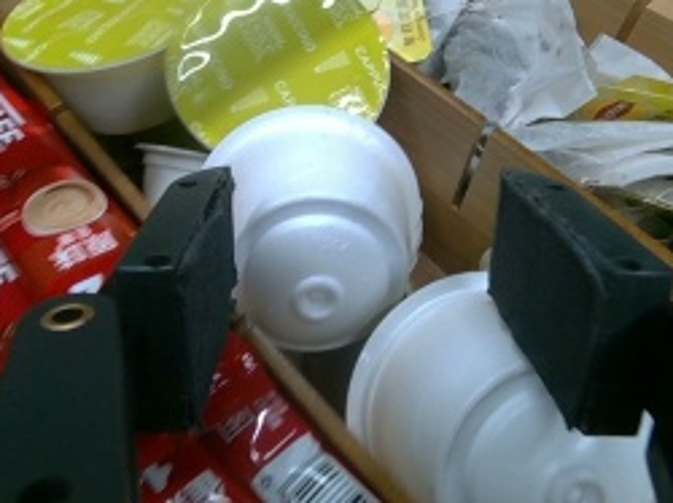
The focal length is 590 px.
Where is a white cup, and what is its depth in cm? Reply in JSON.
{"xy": [324, 200], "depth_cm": 10.9}
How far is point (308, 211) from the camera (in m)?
0.108
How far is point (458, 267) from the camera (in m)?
0.170
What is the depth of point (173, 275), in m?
0.067
